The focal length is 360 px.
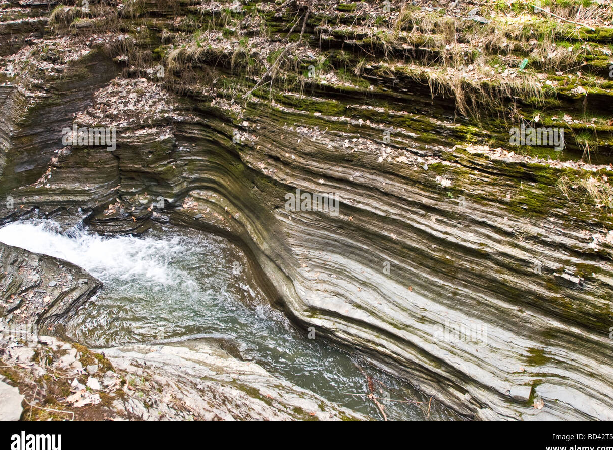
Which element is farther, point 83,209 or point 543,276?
point 83,209

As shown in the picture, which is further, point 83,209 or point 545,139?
point 83,209

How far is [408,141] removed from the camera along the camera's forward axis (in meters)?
5.32

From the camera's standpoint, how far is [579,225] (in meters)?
4.14

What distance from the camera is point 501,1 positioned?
5.41 metres

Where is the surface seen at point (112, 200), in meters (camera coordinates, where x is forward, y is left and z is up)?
(7.66, 4.08, 0.52)

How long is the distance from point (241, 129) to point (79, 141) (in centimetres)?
368

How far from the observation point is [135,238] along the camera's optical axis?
7.42 meters

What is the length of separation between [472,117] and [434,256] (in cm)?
200

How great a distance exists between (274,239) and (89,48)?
6.43 meters

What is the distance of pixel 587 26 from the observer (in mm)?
4671

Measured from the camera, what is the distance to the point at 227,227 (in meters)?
7.06

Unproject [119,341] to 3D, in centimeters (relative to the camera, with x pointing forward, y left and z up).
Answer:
(542, 279, -174)

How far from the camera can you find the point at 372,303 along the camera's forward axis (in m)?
5.04

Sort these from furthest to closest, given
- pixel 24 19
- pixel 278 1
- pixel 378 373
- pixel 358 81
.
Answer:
1. pixel 24 19
2. pixel 278 1
3. pixel 358 81
4. pixel 378 373

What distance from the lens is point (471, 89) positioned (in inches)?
194

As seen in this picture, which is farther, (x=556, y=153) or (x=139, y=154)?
(x=139, y=154)

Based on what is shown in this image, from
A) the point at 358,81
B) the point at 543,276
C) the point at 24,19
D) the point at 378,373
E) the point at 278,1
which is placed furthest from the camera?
the point at 24,19

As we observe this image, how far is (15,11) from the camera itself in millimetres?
8588

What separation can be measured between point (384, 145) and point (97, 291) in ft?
17.6

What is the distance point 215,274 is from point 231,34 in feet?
16.1

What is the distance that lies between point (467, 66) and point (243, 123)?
3961 millimetres

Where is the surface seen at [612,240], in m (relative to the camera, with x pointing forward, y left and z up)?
(3.95, -3.40, -0.17)
